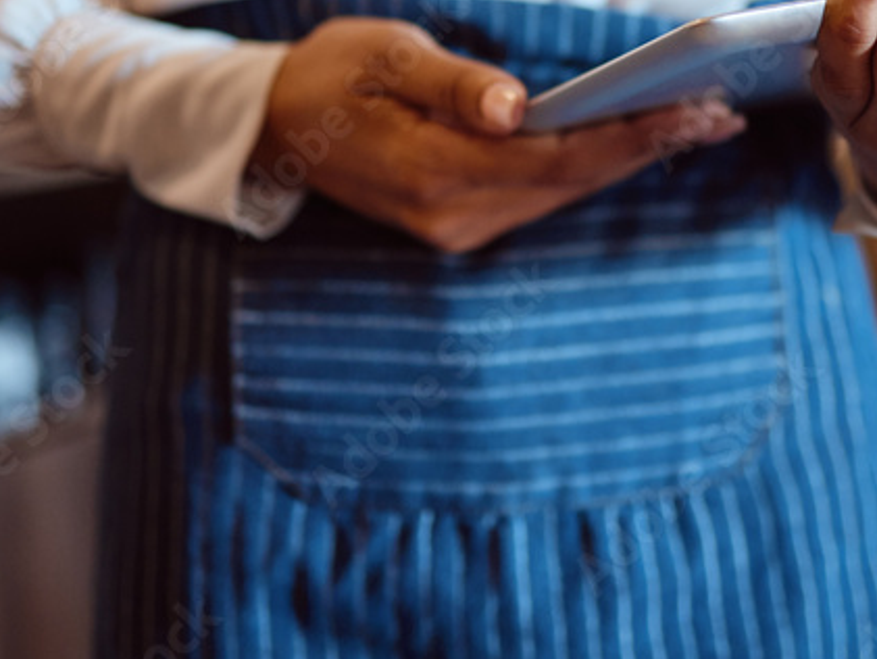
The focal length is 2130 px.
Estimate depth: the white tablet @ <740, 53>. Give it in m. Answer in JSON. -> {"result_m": 0.646}
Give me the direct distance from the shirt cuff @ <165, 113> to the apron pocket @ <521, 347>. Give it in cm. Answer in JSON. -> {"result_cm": 15.3}
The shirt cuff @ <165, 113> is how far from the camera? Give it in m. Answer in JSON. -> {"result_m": 0.767}
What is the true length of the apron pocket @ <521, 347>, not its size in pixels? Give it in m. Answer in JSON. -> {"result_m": 0.204}
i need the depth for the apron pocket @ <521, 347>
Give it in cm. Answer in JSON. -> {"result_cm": 76.8}
